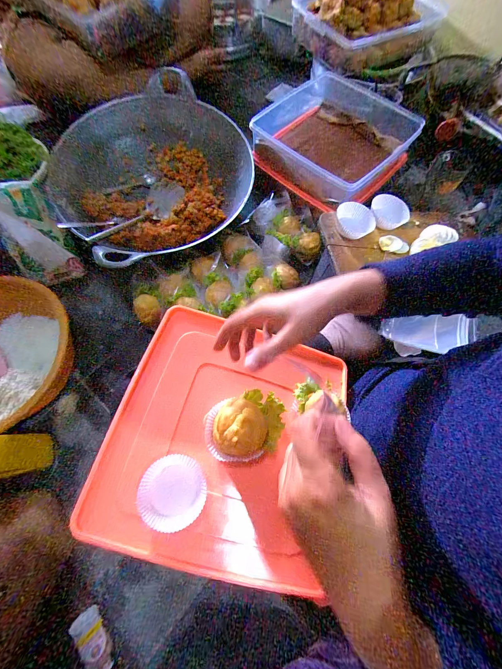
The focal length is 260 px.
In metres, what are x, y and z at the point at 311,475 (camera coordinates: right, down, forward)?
(0.039, 0.091, 0.171)

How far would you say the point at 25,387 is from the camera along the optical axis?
466 millimetres

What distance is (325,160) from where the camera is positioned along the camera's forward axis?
681 millimetres

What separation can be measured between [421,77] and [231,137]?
55.0cm

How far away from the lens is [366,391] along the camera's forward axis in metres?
0.411

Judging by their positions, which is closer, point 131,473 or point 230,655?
point 131,473

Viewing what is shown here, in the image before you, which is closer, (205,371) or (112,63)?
(205,371)

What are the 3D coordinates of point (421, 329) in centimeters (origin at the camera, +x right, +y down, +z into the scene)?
(25.2, -0.7, 38.8)

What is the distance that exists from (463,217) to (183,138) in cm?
71.9

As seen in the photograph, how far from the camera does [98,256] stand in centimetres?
47.4

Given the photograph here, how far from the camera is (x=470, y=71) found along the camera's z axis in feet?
2.270

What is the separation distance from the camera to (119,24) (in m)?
0.648

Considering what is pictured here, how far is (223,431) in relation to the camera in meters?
0.296

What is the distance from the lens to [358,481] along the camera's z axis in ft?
0.590

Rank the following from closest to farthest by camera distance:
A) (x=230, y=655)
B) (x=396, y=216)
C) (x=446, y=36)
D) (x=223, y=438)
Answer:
1. (x=223, y=438)
2. (x=230, y=655)
3. (x=396, y=216)
4. (x=446, y=36)

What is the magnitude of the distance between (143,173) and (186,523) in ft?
2.419

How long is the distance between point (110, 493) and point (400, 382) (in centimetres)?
40.7

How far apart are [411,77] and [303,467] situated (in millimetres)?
1009

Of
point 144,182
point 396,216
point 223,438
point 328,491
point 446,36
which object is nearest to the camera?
point 328,491

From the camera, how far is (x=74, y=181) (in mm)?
563

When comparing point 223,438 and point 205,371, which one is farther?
point 205,371

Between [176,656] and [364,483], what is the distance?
0.419 metres

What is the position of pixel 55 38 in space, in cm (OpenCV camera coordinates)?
(-50.2, -76.1, 67.3)
